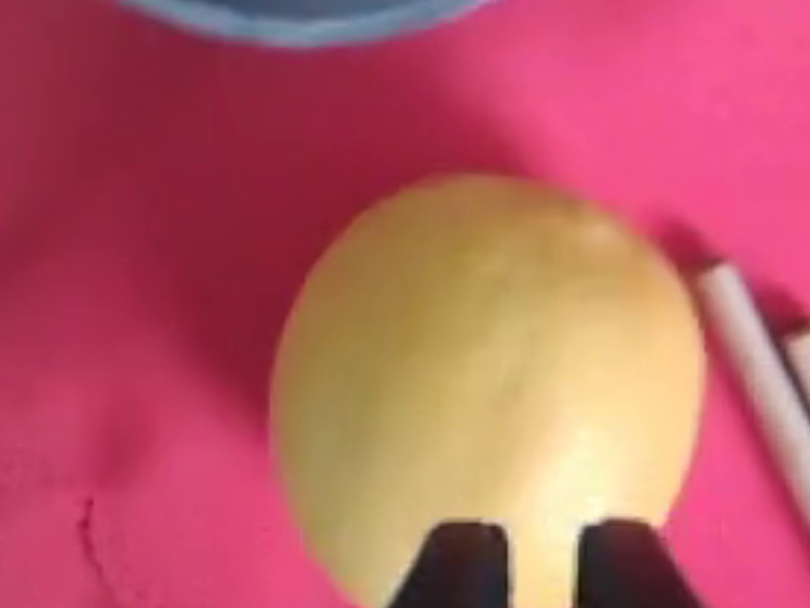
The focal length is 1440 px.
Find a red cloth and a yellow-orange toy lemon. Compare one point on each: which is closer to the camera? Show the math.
Red cloth: at (1, 224), depth ≈ 22.5 cm
Yellow-orange toy lemon: at (491, 353), depth ≈ 17.3 cm
Comparison: 17.3 < 22.5
Closer to the camera: yellow-orange toy lemon
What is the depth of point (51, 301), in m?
0.226
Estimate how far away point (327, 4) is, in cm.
15.5
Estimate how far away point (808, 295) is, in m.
0.222
